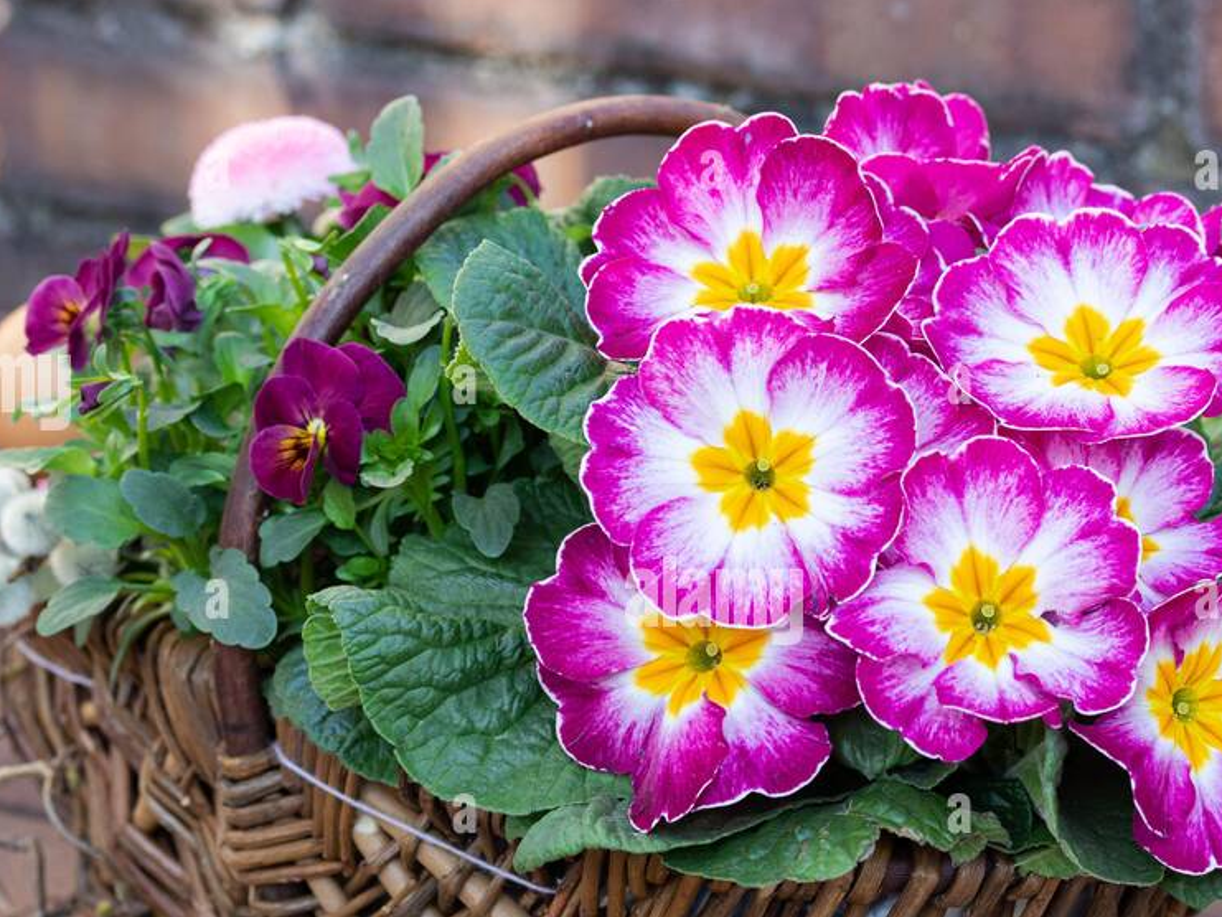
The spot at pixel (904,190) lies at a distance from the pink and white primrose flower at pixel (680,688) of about 11.3 cm.
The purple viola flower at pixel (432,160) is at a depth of 89.9 cm.
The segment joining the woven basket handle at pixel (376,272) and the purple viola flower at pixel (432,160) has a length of 9.8 cm.
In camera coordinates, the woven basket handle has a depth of 80.6 cm.
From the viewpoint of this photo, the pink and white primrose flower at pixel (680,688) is 78.6 cm away.
